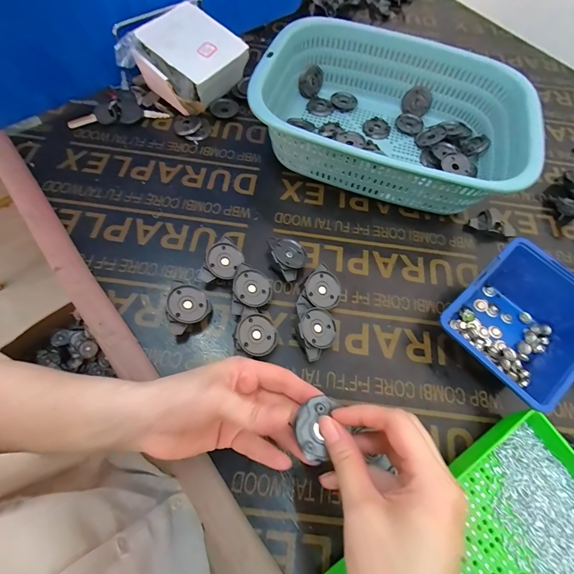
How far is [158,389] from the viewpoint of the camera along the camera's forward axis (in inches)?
8.91

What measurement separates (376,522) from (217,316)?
0.779ft

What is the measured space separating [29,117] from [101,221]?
8.84 inches

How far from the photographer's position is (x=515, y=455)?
11.21 inches

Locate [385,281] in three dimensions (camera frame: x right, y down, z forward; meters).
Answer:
(0.119, -0.007, 0.374)

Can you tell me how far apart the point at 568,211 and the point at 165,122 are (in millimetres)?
588

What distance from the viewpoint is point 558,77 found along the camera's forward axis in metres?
0.579

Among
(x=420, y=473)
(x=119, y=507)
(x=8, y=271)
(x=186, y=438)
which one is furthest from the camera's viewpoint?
(x=8, y=271)

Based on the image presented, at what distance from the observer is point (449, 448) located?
11.75 inches

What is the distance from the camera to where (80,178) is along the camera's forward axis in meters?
0.406

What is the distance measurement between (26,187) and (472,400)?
22.80 inches

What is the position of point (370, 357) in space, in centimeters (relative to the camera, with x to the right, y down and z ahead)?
(9.0, 7.6, 33.2)

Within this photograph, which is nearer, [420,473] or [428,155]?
[420,473]

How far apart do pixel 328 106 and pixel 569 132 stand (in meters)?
0.417

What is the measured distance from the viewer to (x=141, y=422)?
0.728 feet

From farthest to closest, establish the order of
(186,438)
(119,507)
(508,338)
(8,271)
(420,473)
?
(8,271)
(508,338)
(119,507)
(186,438)
(420,473)

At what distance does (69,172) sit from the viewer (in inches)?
16.13

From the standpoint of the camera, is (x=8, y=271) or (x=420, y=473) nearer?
(x=420, y=473)

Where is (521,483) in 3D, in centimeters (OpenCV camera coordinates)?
(20.9, 17.6, 27.4)

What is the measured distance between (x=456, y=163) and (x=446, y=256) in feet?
0.465

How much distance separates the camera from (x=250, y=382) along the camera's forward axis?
24.1 cm

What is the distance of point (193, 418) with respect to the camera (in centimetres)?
21.4
